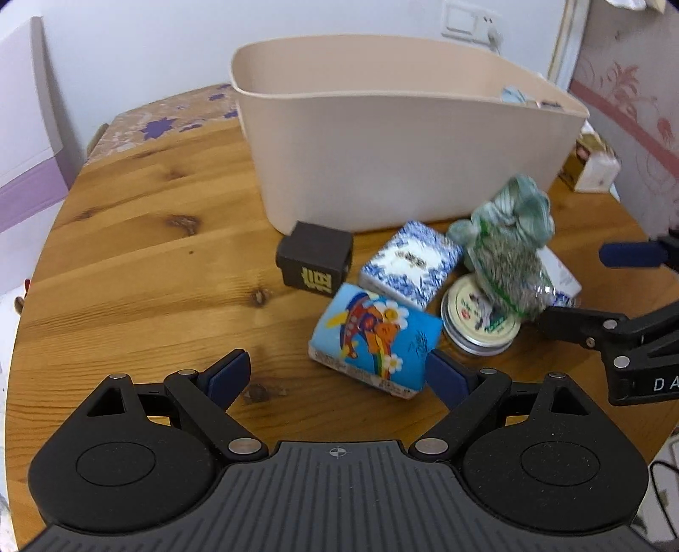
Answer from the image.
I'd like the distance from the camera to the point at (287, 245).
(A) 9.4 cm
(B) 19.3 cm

(B) 19.3 cm

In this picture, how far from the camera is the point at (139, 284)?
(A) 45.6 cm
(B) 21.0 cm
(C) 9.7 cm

(B) 21.0 cm

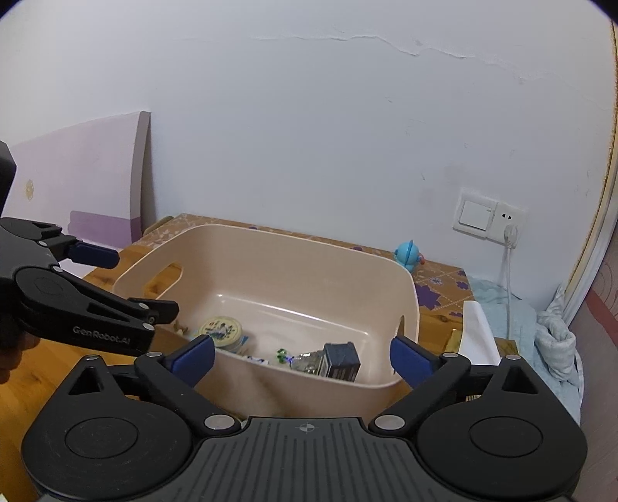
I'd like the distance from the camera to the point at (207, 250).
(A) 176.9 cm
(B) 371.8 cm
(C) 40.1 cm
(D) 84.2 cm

(C) 40.1 cm

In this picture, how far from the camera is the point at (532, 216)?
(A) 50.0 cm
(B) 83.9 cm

(A) 50.0 cm

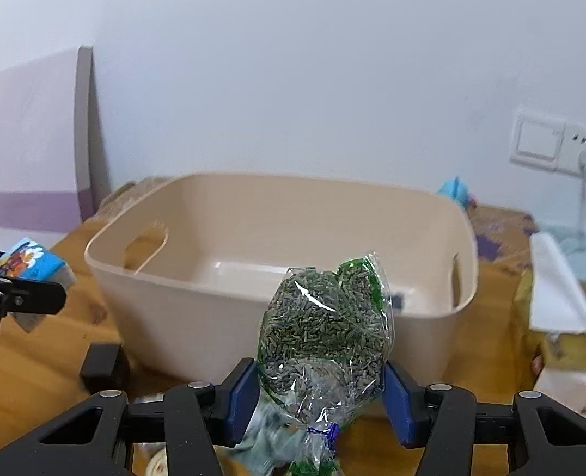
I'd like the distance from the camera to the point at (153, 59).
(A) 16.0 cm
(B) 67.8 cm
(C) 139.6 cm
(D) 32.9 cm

(B) 67.8 cm

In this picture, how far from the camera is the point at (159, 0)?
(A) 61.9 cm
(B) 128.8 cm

(A) 61.9 cm

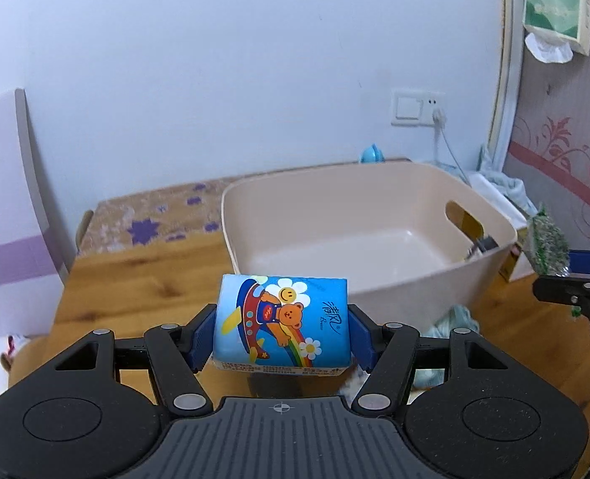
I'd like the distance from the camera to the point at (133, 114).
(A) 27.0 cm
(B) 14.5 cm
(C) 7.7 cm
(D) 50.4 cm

(D) 50.4 cm

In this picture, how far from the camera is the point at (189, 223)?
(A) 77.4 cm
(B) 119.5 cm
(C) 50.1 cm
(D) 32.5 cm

(C) 50.1 cm

